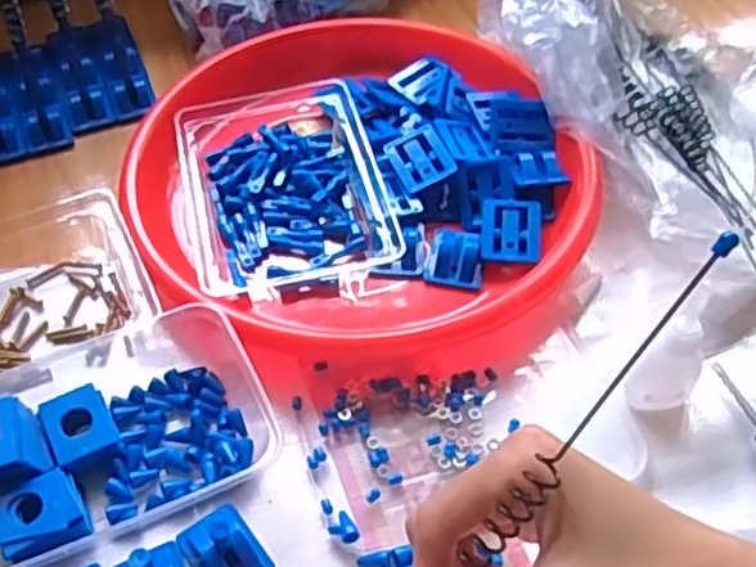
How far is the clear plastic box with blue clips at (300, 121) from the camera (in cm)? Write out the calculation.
Edge pixels: (264, 93), (304, 289)
True size ≈ 13.2 cm
Apparent size = √((304 − 264)² + (289 − 93)²) = 200 px
Focal length ≈ 820 px
Depth = focal length × true size / apparent size = 820 × 13.2 / 200 = 54.1 cm
